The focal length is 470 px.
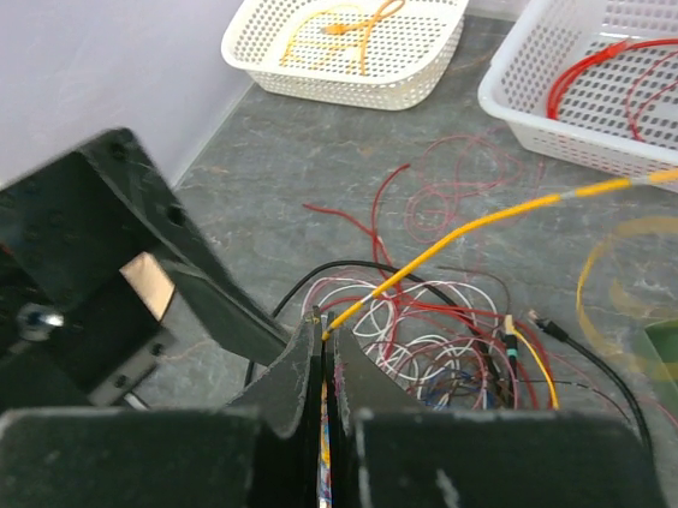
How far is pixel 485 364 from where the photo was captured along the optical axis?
47.2 cm

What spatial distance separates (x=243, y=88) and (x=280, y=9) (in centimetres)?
14.6

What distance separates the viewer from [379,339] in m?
0.520

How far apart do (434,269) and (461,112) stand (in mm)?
226

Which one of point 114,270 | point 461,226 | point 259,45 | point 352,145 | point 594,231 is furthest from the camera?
point 259,45

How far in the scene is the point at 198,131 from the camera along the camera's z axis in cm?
80.0

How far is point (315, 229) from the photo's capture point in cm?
62.0

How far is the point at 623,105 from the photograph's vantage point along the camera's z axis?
21.27 inches

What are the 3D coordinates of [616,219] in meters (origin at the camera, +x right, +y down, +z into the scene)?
(0.293, -0.037, 0.499)

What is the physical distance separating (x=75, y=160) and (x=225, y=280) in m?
0.077

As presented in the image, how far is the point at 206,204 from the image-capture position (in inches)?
27.80

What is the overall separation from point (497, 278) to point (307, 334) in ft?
1.407

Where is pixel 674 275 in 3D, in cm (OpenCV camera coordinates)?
(32.7, 2.1, 45.8)

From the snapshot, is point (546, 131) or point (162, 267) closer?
point (162, 267)

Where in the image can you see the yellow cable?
(515, 210)

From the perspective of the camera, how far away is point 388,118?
0.659m

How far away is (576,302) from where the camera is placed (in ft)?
1.565

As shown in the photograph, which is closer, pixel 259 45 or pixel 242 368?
pixel 242 368
